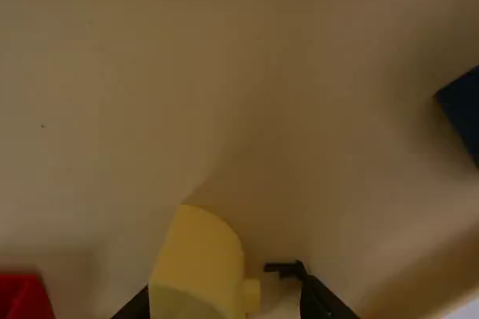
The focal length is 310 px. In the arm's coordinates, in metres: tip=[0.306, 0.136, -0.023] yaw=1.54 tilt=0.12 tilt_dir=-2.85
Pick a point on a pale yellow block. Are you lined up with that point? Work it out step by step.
Pale yellow block: pixel (197, 286)
Going straight down, the gripper lands at: (233, 289)
Error right in the picture ~ -0.006 m
Error up in the picture ~ 0.025 m
Picture right, in the arm's axes = (cos(yaw), sin(yaw)) = (cos(1.54), sin(1.54)) = (0.031, 1.000)
Picture up, in the arm's axes = (-sin(yaw), cos(yaw)) = (-1.000, 0.031)
Move = error right * picture right + error up * picture up = -0.006 * (0.031, 1.000) + 0.025 * (-1.000, 0.031) = (-0.025, -0.005) m
Target = tip + move = (0.306, 0.136) + (-0.025, -0.005) = (0.281, 0.131) m
Distance to move = sqrt((-0.025)**2 + (-0.005)**2) = 0.025 m
Lined up (within 0.02 m)? 0.025 >= 0.02, so no
